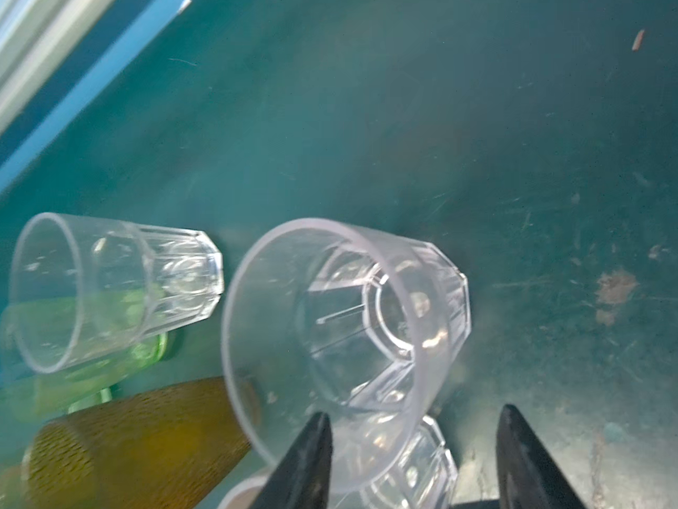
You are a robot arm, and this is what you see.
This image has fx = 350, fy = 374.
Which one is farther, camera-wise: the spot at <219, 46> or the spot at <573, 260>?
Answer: The spot at <219, 46>
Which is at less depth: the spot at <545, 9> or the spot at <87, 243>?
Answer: The spot at <545, 9>
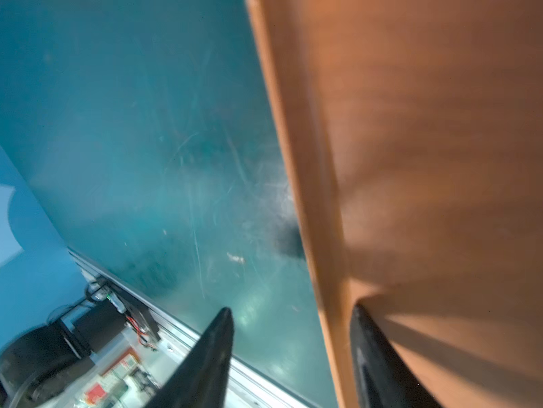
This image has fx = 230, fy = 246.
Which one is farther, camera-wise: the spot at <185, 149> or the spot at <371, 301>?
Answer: The spot at <185, 149>
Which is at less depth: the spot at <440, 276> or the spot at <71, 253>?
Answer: The spot at <440, 276>
